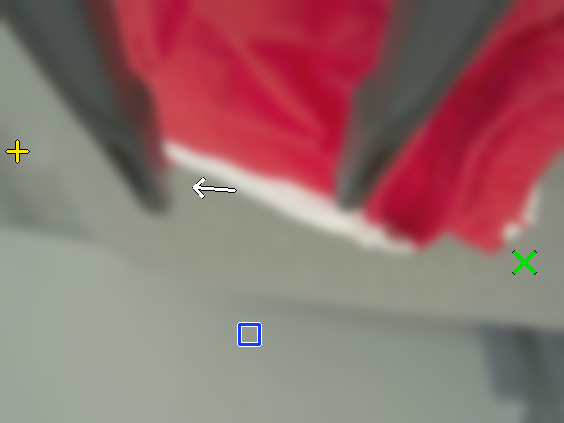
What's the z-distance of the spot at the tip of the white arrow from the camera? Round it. 30 centimeters
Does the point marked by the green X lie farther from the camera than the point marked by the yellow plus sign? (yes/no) No
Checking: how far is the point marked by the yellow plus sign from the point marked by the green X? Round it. 80 centimeters
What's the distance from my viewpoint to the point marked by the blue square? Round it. 61 centimeters
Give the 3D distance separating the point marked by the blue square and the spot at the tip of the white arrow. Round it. 37 centimeters
